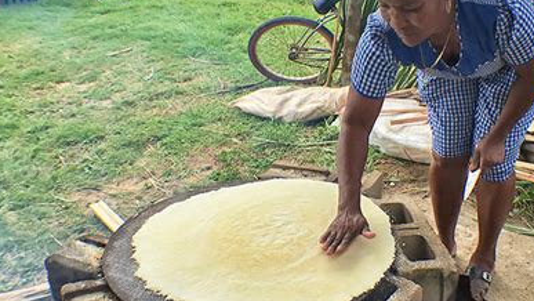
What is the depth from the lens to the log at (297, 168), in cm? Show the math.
Edges: (272, 164), (331, 172)
True span parallel to the image plane ≈ 28.4 cm
Span in pixels = √((331 − 272)² + (172 − 164)²) = 60 px
Focal length ≈ 530 px
Distance from the camera = focal length × true span / span in pixels = 530 × 28.4 / 60 = 250.9 cm
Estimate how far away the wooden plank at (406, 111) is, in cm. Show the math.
Edges: (381, 112), (425, 110)
True span parallel to the image plane ≈ 33.0 cm
Span in pixels = √((425 − 381)² + (112 − 110)²) = 44 px
Distance from the camera = focal length × true span / span in pixels = 530 × 33.0 / 44 = 397.5 cm
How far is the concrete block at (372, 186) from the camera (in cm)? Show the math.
Edges: (375, 170), (375, 198)
True span parallel to the image plane ≈ 13.1 cm
Span in pixels = 198 − 170 = 28 px
Distance from the camera = focal length × true span / span in pixels = 530 × 13.1 / 28 = 248.0 cm
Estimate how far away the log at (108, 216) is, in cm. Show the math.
Edges: (91, 202), (117, 229)
True span parallel to the image plane ≈ 20.9 cm
Span in pixels = √((117 − 91)² + (229 − 202)²) = 37 px
Distance from the camera = focal length × true span / span in pixels = 530 × 20.9 / 37 = 299.4 cm
